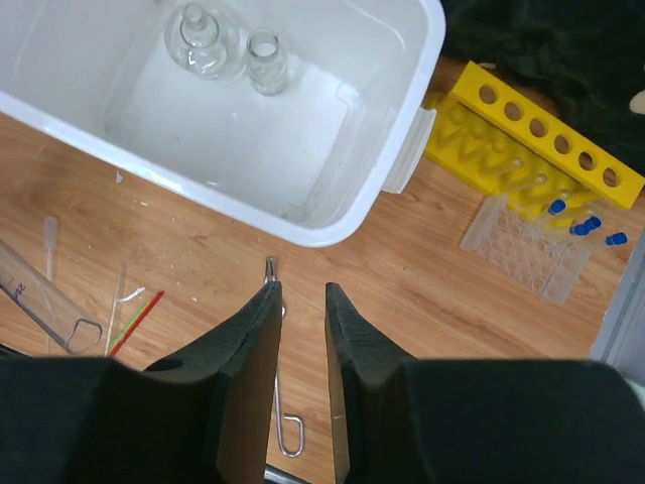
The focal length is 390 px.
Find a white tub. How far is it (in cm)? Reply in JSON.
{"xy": [296, 163], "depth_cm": 47.2}
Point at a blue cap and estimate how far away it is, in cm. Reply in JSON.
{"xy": [558, 206], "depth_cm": 42.0}
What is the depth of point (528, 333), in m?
0.494
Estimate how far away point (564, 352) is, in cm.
49.8
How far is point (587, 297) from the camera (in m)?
0.504
